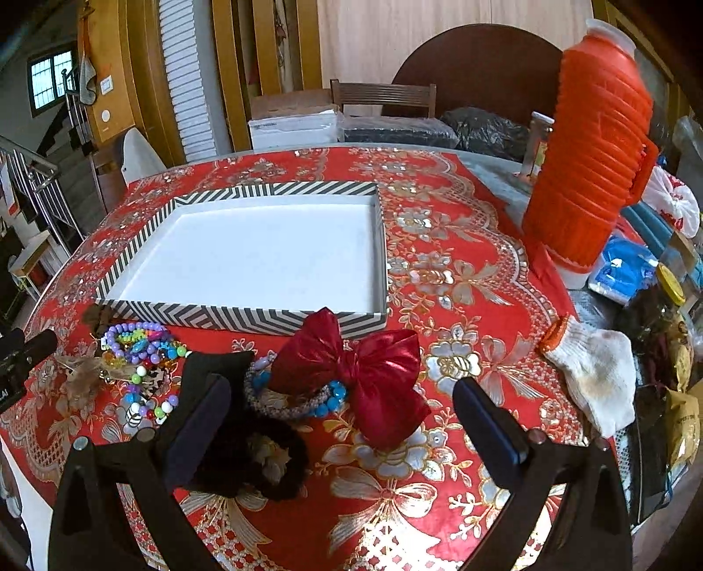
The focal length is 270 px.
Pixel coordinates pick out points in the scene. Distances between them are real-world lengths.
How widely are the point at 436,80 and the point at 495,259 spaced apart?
1.022 meters

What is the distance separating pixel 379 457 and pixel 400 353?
0.072m

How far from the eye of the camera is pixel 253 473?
0.135 m

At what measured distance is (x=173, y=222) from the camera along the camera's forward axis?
364 mm

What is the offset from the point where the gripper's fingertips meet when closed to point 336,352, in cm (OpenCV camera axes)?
(-0.3, -0.2, 4.7)

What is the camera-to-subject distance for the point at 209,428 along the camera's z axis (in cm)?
8.2

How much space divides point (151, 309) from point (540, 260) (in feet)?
1.385

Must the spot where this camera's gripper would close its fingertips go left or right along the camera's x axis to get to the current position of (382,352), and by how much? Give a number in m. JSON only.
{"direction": "right", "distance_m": 0.028}

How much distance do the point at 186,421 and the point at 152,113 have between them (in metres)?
1.406

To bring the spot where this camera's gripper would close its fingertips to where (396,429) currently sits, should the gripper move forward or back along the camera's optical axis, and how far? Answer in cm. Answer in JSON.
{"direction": "forward", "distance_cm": 2.2}

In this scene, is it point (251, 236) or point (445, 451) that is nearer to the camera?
point (445, 451)

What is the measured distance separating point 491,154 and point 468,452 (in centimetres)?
83.6

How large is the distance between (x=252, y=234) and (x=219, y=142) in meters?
1.085

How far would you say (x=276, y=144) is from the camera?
66.8 centimetres

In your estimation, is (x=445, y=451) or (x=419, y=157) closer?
(x=445, y=451)

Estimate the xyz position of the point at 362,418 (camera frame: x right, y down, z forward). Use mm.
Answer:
(14, 74, 158)

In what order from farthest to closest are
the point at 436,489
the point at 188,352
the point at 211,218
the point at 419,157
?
the point at 419,157, the point at 211,218, the point at 188,352, the point at 436,489

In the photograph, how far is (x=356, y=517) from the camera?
0.421 feet

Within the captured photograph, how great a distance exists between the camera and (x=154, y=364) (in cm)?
19.2

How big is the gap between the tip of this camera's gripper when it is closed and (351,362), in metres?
0.044

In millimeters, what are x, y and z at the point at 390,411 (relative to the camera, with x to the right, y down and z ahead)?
(32, 70, 157)

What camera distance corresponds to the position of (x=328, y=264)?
280mm

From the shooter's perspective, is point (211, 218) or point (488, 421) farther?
point (211, 218)

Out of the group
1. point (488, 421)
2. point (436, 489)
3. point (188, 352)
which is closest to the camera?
point (488, 421)

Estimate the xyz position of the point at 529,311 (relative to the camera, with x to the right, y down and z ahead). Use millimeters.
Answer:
(198, 12, 229)

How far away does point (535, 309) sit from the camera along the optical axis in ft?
0.756

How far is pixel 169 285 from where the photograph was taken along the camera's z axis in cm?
27.1
